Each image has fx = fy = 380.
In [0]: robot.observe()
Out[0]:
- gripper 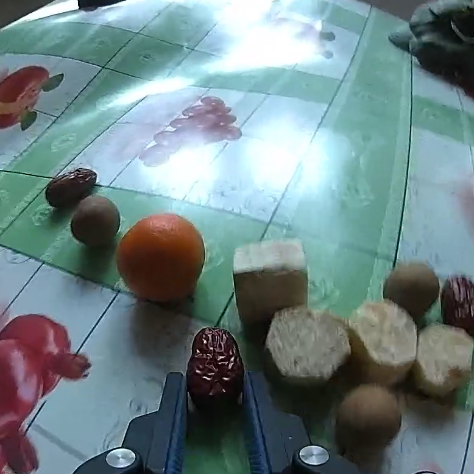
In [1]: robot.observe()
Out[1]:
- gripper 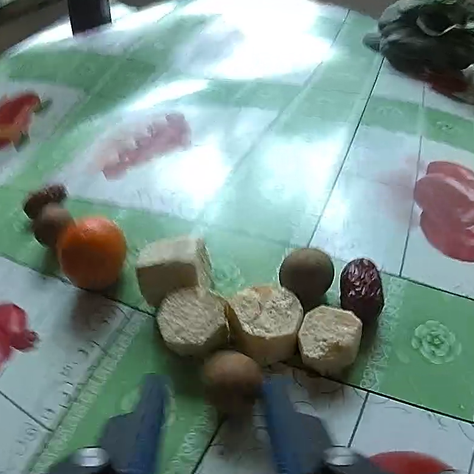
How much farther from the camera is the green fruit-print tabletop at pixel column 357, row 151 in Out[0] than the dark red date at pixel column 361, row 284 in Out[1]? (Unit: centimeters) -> 6.3
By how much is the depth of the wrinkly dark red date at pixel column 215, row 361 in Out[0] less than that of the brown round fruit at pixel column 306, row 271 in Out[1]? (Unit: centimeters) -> 2.5
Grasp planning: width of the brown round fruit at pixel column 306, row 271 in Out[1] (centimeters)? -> 2.2
